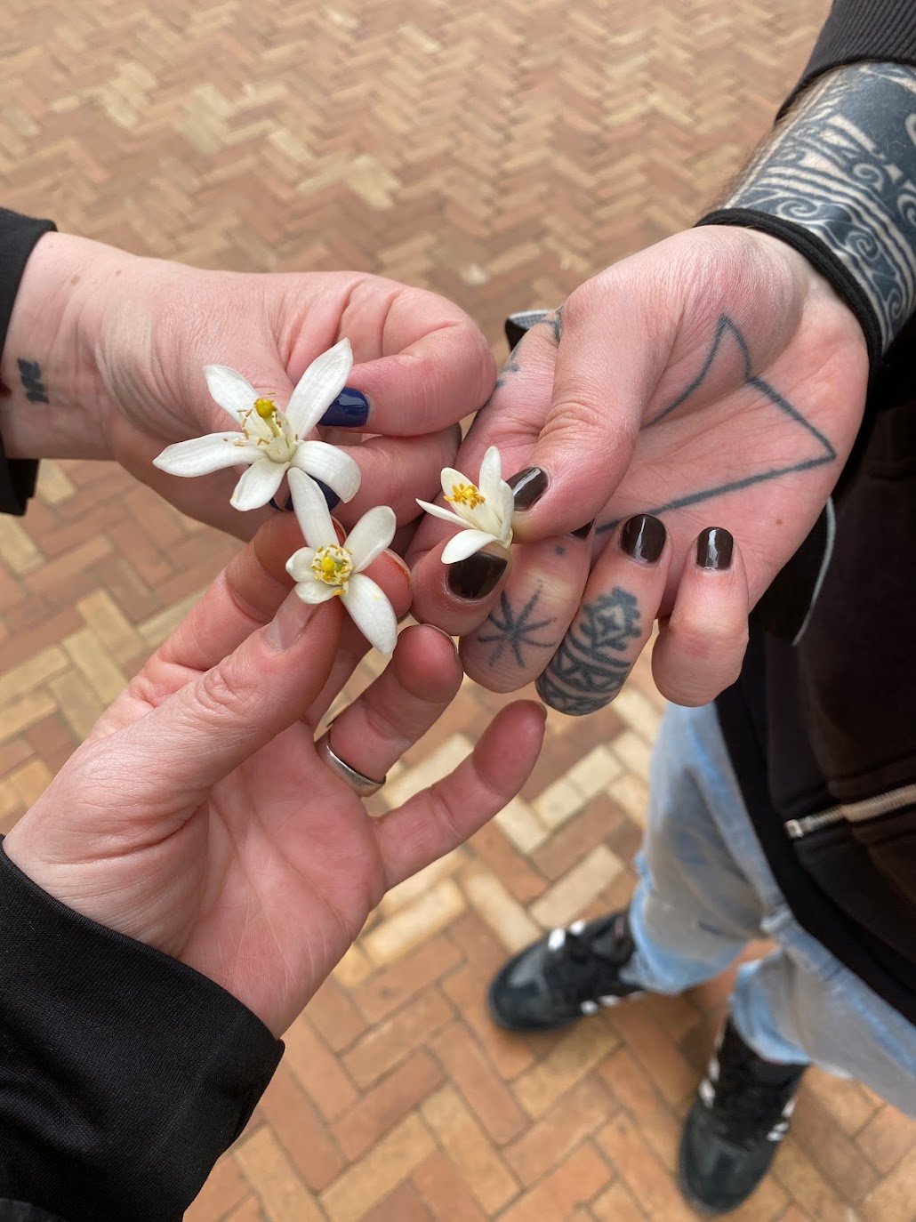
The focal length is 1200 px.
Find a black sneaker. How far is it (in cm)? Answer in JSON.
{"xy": [735, 1124], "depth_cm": 121.4}
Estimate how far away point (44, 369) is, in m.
0.994
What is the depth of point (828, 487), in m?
0.887
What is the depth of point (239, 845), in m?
0.846
